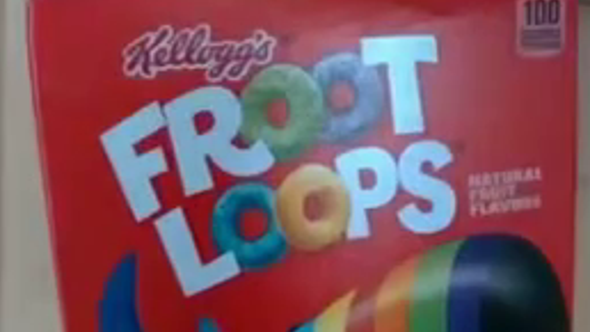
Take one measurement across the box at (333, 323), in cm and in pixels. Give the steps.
Physical span: about 6.4 cm
Endpoints: (65, 323), (565, 323)
Apparent span = 565 - 65 = 500 px
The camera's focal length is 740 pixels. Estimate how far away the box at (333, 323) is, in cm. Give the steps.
Depth = focal length * physical span / apparent span = 740 * 6.4 / 500 = 9.5 cm
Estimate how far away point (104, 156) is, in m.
0.087
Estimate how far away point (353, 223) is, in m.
0.090
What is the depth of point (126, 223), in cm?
8.9
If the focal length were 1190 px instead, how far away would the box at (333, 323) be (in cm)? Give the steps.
Depth = focal length * physical span / apparent span = 1190 * 6.4 / 500 = 15.2 cm
